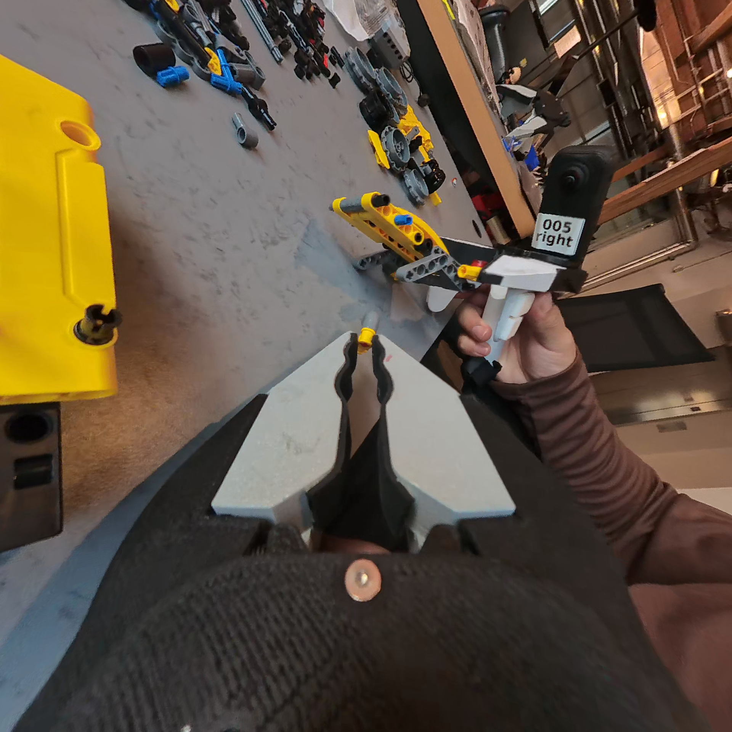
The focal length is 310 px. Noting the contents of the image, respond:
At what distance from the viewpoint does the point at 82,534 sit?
0.075 meters

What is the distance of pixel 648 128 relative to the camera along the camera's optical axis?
4.865 meters

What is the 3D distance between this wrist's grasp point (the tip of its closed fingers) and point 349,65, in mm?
336

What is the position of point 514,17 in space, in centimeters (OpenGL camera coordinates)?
(217.5, 508.7, -448.6)

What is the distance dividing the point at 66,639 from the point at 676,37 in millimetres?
7412

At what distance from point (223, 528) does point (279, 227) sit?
0.479ft

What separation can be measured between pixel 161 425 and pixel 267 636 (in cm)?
7.3

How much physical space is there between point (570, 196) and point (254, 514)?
1.038ft

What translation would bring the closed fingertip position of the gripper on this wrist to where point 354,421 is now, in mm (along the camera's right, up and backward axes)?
(-6, -44, -7)

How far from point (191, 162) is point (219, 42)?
0.285ft

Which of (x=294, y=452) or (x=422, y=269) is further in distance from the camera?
(x=422, y=269)

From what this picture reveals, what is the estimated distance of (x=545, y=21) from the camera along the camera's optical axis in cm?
459.8

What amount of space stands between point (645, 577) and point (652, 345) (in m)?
0.936

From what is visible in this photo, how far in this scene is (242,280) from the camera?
13.3cm

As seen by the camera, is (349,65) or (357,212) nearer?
(357,212)

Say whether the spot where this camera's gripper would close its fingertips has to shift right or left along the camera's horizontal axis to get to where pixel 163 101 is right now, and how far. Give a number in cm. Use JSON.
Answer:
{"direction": "left", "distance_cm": 8.6}

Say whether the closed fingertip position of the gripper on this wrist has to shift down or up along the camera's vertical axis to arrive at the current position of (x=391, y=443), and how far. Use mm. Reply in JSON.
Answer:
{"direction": "down", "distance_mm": 35}

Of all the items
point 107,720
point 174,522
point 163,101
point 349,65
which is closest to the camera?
point 107,720

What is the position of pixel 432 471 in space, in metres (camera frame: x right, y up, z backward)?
(0.016, -0.025, -0.072)

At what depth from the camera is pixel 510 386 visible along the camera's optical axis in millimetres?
303

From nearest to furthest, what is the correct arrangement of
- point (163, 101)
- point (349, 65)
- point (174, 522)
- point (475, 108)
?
point (174, 522) < point (163, 101) < point (349, 65) < point (475, 108)

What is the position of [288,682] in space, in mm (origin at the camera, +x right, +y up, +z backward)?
(-10, -41, -40)

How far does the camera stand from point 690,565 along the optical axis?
0.968ft

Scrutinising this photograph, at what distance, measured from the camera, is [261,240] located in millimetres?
149

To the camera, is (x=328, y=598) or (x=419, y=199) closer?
(x=328, y=598)

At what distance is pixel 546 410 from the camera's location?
1.020ft

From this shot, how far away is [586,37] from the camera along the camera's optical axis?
4331 millimetres
